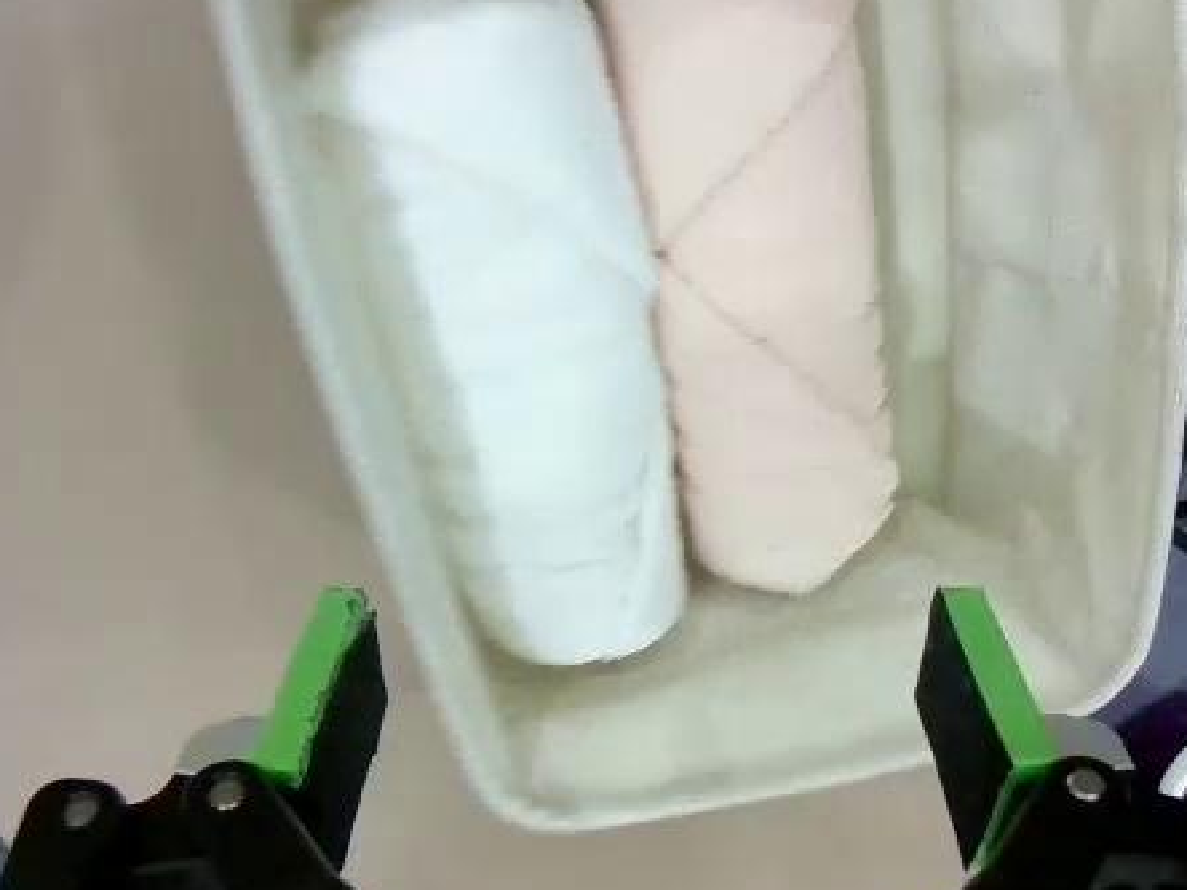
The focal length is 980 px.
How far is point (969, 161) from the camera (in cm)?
32.0
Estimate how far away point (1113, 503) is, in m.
0.285
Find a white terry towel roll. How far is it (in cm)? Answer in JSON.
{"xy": [461, 86], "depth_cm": 21.5}
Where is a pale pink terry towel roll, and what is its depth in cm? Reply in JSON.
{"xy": [728, 6], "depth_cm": 23.2}
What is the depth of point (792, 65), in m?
0.242
